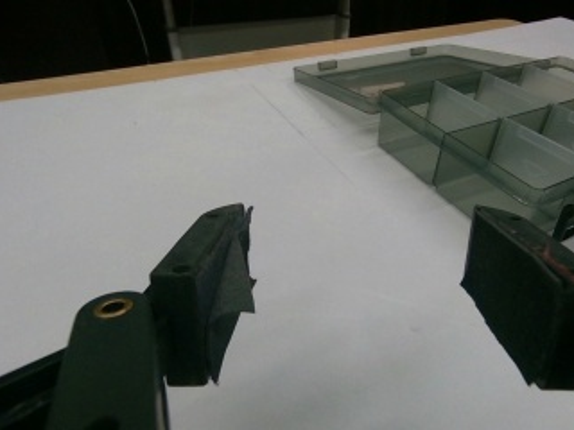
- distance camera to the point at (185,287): 70 millimetres
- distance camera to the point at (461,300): 260 millimetres
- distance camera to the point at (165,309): 72 millimetres
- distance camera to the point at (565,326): 71 millimetres
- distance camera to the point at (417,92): 433 millimetres
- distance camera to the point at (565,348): 72 millimetres
